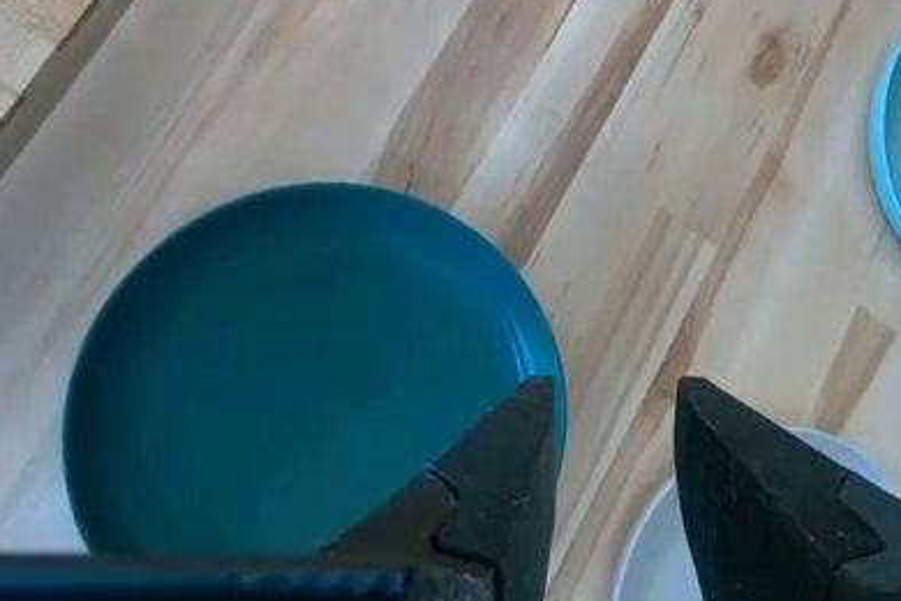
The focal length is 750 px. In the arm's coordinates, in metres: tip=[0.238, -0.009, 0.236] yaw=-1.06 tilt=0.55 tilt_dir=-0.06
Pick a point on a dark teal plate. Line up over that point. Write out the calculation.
Dark teal plate: at (296, 380)
Going straight down, the gripper lands at: (413, 379)
Offset right in the picture ~ -0.051 m
Offset up in the picture ~ 0.001 m
Picture right, in the arm's axes = (cos(yaw), sin(yaw)) = (cos(-1.06), sin(-1.06)) = (0.489, -0.872)
Picture up, in the arm's axes = (-sin(yaw), cos(yaw)) = (0.872, 0.489)
Move = offset right * picture right + offset up * picture up = -0.051 * (0.489, -0.872) + 0.001 * (0.872, 0.489) = (-0.024, 0.045) m
Goal = tip + move = (0.238, -0.009) + (-0.024, 0.045) = (0.214, 0.036) m
Distance to move = sqrt((-0.024)**2 + 0.045**2) = 0.051 m
Lined up already (within 0.02 m)? 0.051 >= 0.02, so no
